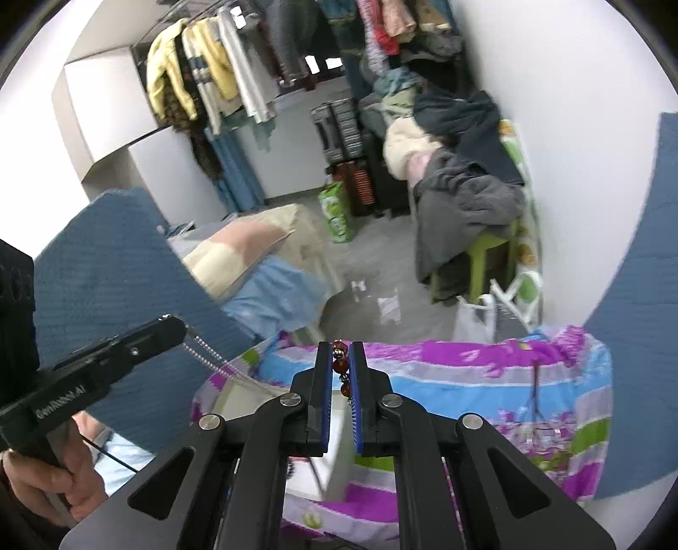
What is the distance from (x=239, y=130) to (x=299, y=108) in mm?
665

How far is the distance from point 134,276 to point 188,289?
0.119 metres

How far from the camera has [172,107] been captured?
1.024 metres

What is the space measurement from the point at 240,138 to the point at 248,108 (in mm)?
1361

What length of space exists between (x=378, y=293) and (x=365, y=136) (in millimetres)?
921

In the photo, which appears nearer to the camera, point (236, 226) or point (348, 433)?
point (348, 433)

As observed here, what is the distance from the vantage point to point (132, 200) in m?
0.342

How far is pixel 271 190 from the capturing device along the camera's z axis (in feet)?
8.376

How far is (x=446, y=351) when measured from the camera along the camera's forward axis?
18.30 inches

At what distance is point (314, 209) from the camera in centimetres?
219.2

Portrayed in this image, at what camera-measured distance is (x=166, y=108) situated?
3.383ft

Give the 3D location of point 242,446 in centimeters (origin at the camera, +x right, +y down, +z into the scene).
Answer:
(-2.8, 4.9, 6.3)

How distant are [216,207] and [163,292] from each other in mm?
2357

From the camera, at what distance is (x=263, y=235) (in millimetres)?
669

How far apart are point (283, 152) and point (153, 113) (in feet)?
4.461

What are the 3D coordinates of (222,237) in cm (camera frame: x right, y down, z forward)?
(-29.4, -11.4, 61.8)

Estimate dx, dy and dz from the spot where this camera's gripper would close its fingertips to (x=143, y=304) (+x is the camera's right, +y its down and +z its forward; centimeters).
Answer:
(-33.8, 0.4, 23.2)

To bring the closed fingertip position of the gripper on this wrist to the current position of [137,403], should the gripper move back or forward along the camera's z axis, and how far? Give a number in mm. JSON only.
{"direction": "forward", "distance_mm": 180}

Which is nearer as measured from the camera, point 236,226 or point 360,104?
point 236,226

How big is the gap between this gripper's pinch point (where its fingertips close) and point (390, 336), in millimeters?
960

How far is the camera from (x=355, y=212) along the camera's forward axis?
1808mm

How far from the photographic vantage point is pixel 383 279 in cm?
131.1

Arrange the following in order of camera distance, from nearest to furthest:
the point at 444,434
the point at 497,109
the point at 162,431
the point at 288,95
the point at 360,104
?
the point at 444,434
the point at 162,431
the point at 497,109
the point at 360,104
the point at 288,95

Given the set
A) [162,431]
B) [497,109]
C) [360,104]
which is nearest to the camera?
[162,431]

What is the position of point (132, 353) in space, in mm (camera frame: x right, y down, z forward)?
(-127, 45, 122)

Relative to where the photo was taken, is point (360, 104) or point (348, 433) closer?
point (348, 433)

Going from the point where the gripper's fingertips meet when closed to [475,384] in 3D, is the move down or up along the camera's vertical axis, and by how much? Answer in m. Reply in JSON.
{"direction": "down", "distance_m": 0.151}
